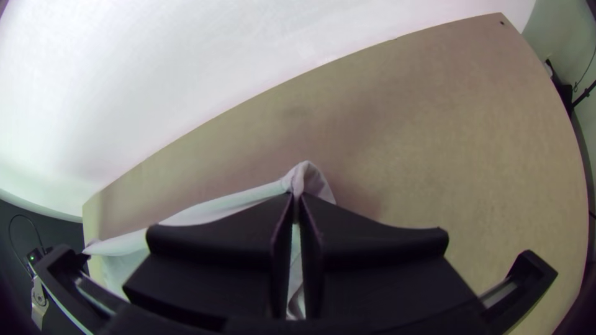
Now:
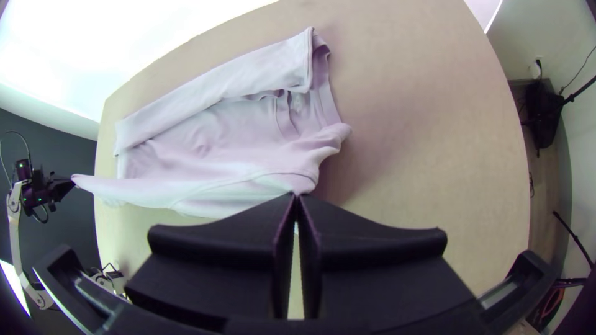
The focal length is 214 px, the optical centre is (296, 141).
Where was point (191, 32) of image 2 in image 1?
[134, 154]
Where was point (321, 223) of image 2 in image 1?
on the gripper
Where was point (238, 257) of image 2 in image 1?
on the gripper
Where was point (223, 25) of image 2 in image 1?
[167, 152]
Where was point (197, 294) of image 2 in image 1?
on the gripper
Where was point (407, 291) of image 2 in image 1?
on the gripper
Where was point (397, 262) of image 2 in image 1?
on the gripper
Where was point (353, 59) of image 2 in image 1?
hidden
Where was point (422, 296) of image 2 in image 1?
on the gripper
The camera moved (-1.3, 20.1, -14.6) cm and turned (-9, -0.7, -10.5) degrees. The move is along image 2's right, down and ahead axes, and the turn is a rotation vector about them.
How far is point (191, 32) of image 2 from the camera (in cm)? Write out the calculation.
In image 1: (134, 154)
Lens distortion: too large to triangulate
Estimated depth ≈ 44.3 cm
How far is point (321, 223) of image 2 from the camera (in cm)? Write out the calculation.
In image 1: it moves with the camera, so can't triangulate
Estimated depth ≈ 6.0 cm
